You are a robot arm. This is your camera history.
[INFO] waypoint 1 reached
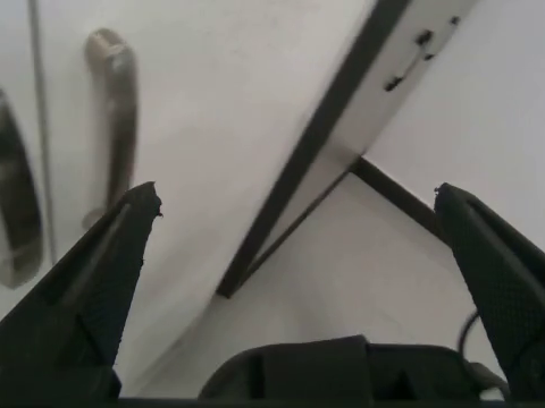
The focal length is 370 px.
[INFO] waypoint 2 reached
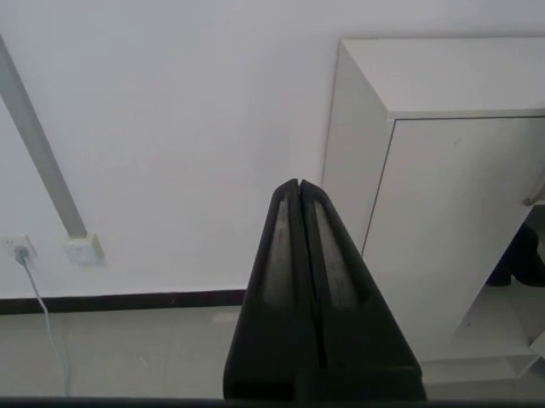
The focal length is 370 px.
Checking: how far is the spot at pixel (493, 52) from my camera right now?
20.4 inches
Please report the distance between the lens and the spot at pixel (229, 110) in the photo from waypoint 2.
25.0 inches
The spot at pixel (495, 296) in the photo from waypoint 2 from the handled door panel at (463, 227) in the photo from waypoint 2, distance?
20.4 inches
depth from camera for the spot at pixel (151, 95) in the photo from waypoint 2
23.8 inches
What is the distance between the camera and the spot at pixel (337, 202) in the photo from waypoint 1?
42.2 inches
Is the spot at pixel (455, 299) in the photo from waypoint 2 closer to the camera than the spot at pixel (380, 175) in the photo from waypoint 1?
yes
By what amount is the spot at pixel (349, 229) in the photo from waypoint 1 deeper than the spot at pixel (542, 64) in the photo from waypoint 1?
9.9 inches
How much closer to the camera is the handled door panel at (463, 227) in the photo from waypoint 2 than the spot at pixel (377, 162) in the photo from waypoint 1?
22.5 inches
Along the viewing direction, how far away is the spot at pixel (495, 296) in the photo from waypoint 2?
35.2 inches
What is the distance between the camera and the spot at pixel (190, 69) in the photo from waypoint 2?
23.0 inches
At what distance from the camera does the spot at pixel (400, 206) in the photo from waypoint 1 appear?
43.7 inches
